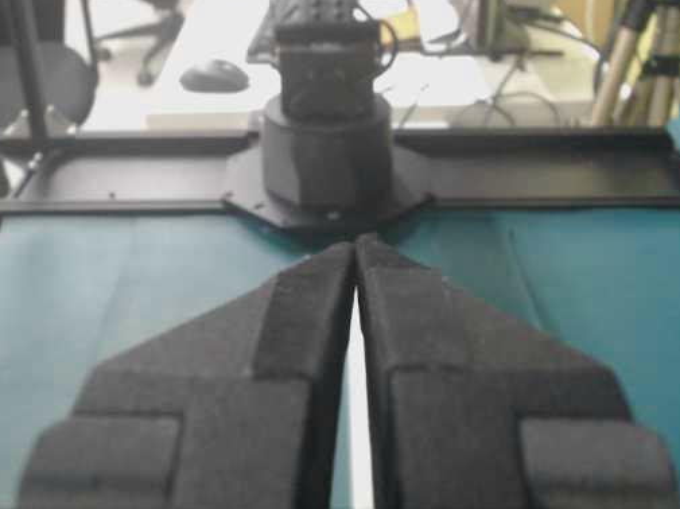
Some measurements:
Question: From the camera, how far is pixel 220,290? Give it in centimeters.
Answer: 69.2 centimeters

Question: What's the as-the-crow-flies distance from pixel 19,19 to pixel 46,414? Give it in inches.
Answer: 19.4 inches

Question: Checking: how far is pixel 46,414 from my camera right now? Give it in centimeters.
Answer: 56.5 centimeters

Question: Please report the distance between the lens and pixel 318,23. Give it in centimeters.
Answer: 70.0 centimeters

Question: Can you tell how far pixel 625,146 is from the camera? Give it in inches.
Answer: 36.8 inches

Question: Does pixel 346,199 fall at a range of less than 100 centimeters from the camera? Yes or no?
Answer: yes

